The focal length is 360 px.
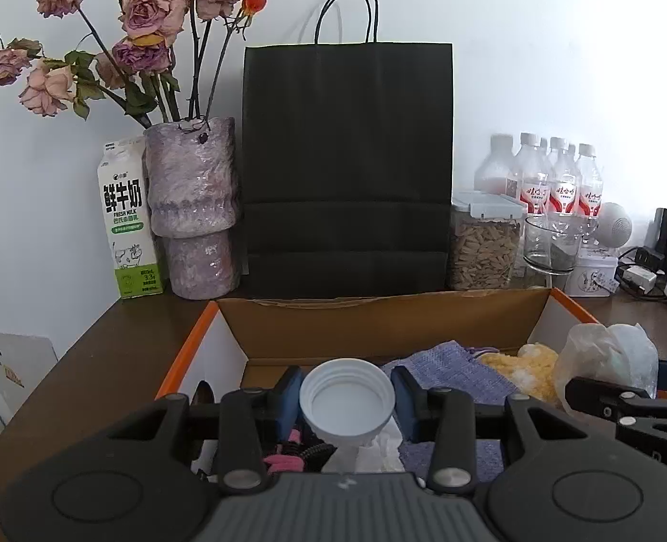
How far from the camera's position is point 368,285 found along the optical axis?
1.514 feet

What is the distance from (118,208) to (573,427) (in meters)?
0.536

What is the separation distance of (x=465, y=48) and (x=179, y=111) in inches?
16.88

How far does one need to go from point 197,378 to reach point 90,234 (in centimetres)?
50.3

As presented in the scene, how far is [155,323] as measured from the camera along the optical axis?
16.34 inches

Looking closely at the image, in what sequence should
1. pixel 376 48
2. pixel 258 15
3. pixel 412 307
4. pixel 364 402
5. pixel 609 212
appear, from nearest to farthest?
pixel 364 402 → pixel 412 307 → pixel 376 48 → pixel 258 15 → pixel 609 212

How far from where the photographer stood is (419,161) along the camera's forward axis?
0.404m

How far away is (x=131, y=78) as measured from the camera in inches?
14.16

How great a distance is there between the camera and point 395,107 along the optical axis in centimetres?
38.7

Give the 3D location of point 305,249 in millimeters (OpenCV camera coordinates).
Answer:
(-35, -27, 449)

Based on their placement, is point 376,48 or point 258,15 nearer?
point 376,48

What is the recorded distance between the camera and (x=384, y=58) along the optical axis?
36.9cm

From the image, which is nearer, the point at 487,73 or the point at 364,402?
the point at 364,402

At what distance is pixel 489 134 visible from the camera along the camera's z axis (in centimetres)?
49.8

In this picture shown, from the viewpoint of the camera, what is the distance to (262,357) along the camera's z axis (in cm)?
33.0

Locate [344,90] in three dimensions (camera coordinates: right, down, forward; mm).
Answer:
(11, -216, 388)

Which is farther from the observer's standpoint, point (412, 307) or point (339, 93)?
point (339, 93)

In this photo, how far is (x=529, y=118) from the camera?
482mm

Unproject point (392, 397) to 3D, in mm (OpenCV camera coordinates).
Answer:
(22, 47, 125)

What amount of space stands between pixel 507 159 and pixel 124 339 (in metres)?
0.607

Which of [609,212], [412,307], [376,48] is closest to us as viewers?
[412,307]

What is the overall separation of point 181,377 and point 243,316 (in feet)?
0.349

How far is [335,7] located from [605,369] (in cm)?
54.7
